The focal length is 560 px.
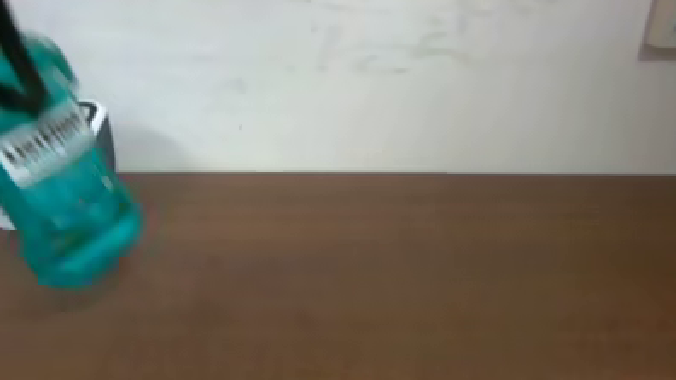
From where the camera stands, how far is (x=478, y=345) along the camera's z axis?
37.5cm

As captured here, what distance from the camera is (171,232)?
0.515 m

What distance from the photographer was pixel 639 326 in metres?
0.397

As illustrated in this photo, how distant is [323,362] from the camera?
35.6 cm

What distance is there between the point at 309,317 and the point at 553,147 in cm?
41.0

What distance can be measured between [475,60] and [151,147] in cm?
38.0

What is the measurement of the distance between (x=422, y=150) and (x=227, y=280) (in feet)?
1.028

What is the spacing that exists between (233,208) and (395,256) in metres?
0.181

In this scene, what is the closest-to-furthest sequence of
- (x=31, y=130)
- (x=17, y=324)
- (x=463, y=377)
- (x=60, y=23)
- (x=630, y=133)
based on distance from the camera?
(x=31, y=130)
(x=463, y=377)
(x=17, y=324)
(x=60, y=23)
(x=630, y=133)

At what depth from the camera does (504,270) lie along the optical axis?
0.465 meters

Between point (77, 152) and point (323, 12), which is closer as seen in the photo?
point (77, 152)

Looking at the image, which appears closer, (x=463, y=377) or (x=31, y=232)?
(x=31, y=232)

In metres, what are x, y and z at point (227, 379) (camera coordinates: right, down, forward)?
(-0.069, 0.119, 0.339)

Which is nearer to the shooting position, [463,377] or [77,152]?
[77,152]

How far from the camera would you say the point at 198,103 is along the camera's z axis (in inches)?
24.79

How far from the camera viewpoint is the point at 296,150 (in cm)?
65.7

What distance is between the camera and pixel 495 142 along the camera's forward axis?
0.661m

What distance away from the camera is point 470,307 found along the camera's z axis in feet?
1.362

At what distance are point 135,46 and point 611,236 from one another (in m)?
0.521

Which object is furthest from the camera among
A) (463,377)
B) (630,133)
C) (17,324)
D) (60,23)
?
(630,133)

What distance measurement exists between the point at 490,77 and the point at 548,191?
142 millimetres

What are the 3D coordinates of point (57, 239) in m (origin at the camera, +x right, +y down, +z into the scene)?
(-0.159, 0.028, 0.310)

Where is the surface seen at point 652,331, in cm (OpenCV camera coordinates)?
(22.7, 10.2, 39.1)
